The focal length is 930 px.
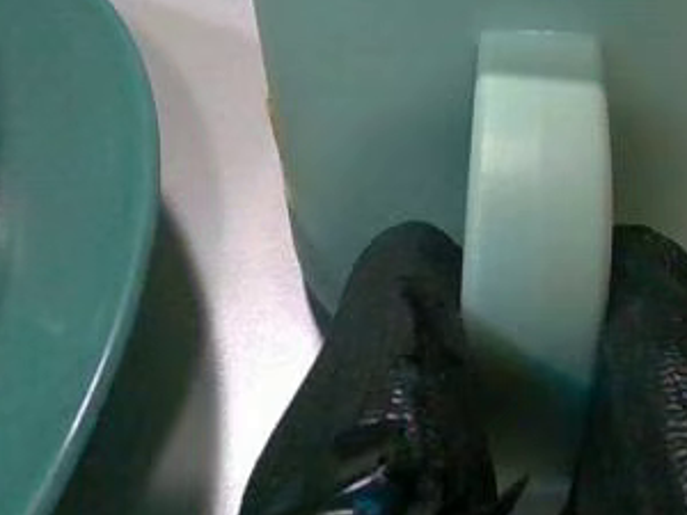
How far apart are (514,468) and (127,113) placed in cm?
9.3

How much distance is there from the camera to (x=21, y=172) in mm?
155

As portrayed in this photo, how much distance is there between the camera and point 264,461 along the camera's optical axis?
69mm

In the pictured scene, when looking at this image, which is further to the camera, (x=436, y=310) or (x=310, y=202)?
(x=310, y=202)

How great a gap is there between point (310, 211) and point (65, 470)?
0.043 metres

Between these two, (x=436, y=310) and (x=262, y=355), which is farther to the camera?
(x=262, y=355)

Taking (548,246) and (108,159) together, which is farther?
(108,159)

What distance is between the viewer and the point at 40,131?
0.158 m

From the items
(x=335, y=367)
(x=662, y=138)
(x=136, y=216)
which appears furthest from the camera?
(x=136, y=216)

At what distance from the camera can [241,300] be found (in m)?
0.154

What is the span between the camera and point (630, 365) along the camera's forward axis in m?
0.068

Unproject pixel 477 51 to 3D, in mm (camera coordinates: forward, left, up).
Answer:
(89, -13, 20)

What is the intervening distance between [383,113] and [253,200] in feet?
0.227

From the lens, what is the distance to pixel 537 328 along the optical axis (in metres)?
0.074

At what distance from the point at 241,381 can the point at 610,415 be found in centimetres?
8.5

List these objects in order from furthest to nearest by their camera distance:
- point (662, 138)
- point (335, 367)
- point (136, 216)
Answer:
point (136, 216)
point (662, 138)
point (335, 367)

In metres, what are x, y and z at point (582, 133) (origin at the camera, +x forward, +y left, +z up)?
(0.075, -0.020, 0.010)

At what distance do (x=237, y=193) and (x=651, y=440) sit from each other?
11.7 centimetres

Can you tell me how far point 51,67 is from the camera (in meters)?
0.164

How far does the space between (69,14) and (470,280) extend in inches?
4.72

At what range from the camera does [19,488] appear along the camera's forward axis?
11.0 centimetres

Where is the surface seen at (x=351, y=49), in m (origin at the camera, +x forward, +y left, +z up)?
(0.099, -0.001, 0.022)

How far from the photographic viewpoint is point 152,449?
14.0 cm
